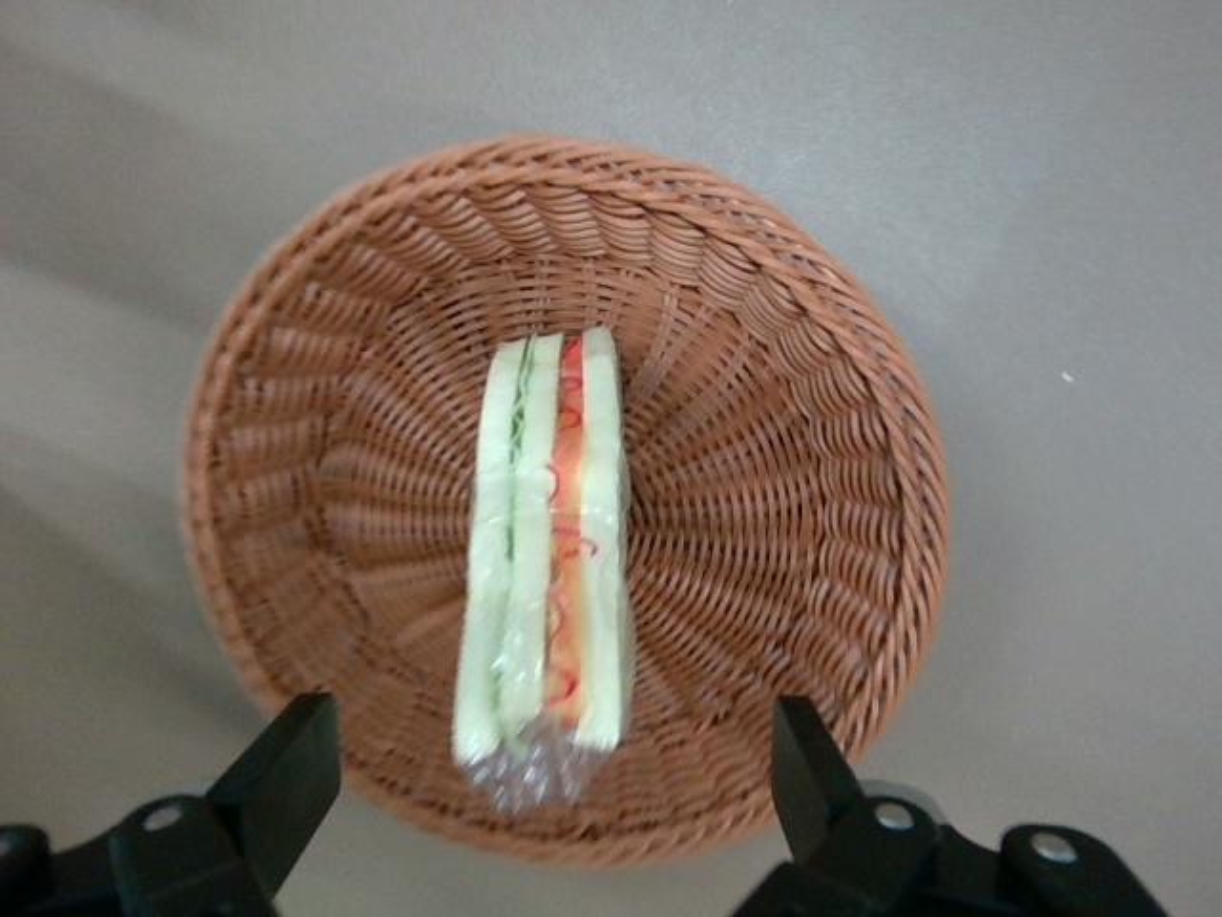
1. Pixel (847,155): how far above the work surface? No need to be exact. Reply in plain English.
Relative to the work surface, the height of pixel (847,155) is 0.00 m.
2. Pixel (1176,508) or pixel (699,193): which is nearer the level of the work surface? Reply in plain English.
The one that's lower is pixel (1176,508).
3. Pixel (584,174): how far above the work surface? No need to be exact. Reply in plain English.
Measured up from the work surface, pixel (584,174) is at 0.06 m.
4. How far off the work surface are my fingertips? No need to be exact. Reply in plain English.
To bring its tips level with the work surface, the hand must descend 0.17 m.
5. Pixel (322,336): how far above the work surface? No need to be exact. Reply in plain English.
Measured up from the work surface, pixel (322,336) is at 0.03 m.
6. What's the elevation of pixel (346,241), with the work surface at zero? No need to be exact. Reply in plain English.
Pixel (346,241) is 0.05 m above the work surface.
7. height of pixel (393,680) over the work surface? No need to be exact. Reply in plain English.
Pixel (393,680) is 0.02 m above the work surface.
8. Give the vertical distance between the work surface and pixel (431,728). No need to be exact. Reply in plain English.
Measured up from the work surface, pixel (431,728) is at 0.03 m.
